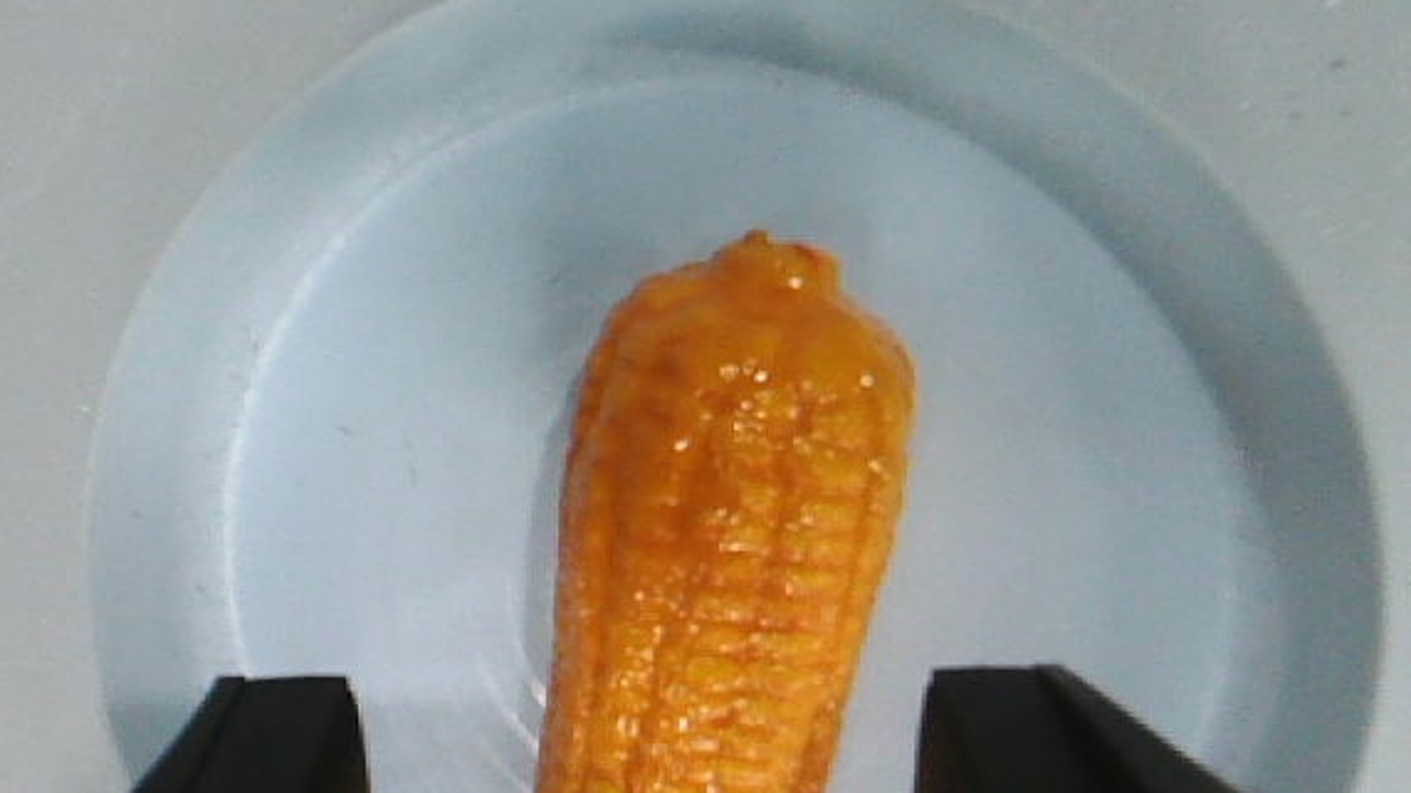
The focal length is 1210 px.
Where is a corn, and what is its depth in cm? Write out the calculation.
Position in the image: (745, 403)
Endpoints: (557, 634), (854, 671)
Apparent size = √((854 − 557)² + (671 − 634)²) = 299 px
Real size ≈ 3.7 cm
Distance from the camera = focal length × real size ÷ apparent size = 1210 × 3.7 ÷ 299 = 15.0 cm
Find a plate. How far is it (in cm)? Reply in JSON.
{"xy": [364, 324], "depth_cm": 19.1}
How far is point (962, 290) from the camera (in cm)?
17.2
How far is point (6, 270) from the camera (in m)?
0.202
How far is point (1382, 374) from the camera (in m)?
0.164
